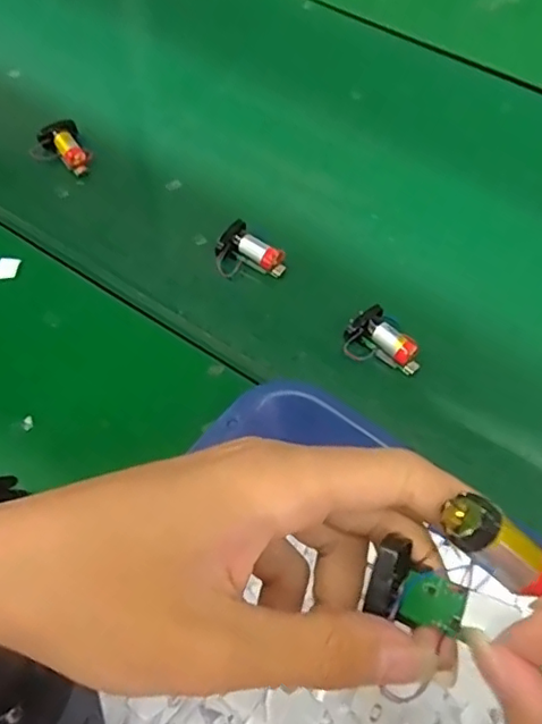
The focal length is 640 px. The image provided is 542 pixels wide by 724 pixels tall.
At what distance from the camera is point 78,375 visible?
421 mm

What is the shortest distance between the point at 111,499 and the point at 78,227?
0.396 meters

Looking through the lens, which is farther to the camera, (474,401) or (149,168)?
(149,168)

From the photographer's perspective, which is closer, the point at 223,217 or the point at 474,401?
the point at 474,401

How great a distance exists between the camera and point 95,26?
84.9cm

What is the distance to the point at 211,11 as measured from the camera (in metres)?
0.664

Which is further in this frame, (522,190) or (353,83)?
(353,83)

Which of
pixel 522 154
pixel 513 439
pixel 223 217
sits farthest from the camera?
pixel 522 154

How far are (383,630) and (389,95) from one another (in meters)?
0.523

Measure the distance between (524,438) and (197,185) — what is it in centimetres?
32.4

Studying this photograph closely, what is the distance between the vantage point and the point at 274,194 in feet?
1.730

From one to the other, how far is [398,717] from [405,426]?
0.165m

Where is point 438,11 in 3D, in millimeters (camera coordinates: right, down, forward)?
(172, -360, 659)

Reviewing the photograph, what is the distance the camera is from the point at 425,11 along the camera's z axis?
25.91 inches

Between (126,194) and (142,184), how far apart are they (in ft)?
0.053

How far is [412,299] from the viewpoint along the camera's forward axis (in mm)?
460

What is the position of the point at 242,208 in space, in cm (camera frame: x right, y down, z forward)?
(-2.3, -12.4, 51.4)

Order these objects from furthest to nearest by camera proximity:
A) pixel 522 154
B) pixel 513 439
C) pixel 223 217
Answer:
pixel 522 154 > pixel 223 217 > pixel 513 439

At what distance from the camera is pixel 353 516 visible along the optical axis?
0.195 meters

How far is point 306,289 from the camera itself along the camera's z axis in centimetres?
46.2

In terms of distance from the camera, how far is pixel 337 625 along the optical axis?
170 millimetres

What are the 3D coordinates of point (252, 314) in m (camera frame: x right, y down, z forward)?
(-0.013, -0.034, 0.455)

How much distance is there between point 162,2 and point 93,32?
192 millimetres
